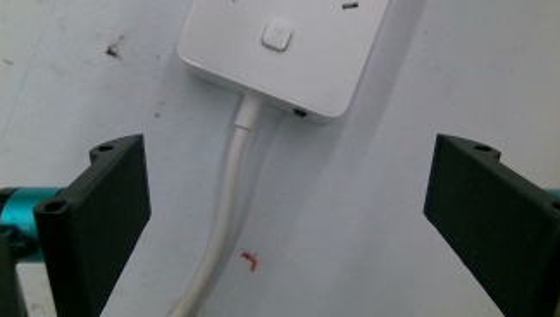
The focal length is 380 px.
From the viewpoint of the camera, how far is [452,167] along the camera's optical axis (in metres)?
0.101

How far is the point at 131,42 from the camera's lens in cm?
19.7

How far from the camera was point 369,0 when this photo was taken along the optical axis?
176 millimetres

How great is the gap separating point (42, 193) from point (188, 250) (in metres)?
0.129

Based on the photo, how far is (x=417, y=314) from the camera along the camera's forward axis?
20.9 centimetres

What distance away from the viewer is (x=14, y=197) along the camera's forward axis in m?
0.077

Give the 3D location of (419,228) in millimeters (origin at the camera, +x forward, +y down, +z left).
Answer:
(208, 38, -75)

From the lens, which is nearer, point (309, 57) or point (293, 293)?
point (309, 57)

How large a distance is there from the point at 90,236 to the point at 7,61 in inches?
7.06

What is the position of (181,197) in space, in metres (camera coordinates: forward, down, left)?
(0.200, 0.021, 0.053)

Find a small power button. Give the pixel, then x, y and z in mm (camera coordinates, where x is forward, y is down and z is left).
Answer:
[281,33], at (172, -58, -1)

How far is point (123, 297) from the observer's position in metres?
0.199

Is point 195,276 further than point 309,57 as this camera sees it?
Yes

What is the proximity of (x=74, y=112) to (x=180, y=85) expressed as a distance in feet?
0.195

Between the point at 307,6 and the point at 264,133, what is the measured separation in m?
0.067

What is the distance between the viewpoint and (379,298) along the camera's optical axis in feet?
0.680

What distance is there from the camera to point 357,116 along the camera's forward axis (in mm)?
205

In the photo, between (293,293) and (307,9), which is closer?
(307,9)
